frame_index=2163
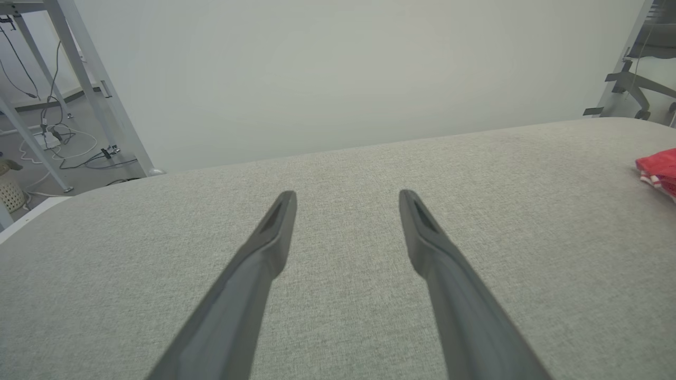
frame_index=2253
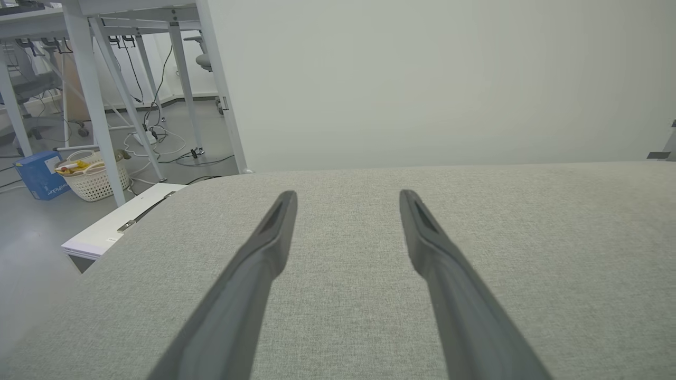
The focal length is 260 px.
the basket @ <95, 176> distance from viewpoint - 108.8 cm.
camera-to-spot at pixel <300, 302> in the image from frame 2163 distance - 18.6 cm.
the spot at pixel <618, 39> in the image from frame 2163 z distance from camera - 57.7 cm.
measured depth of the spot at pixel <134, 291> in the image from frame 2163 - 20.2 cm.
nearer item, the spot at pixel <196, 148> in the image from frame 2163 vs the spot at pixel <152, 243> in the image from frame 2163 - The spot at pixel <152, 243> in the image from frame 2163.
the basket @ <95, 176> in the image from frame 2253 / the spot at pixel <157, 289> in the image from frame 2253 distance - 121.1 cm.
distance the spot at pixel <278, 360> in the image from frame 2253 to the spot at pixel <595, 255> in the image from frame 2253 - 33.3 cm.
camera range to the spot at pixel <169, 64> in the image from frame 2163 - 49.4 cm.
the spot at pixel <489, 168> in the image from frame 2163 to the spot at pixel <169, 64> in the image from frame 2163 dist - 58.8 cm.
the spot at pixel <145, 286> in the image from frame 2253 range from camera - 26.9 cm.
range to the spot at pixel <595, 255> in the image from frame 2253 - 26.0 cm.
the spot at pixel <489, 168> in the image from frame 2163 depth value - 31.5 cm.
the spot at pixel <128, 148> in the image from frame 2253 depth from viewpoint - 172.8 cm.
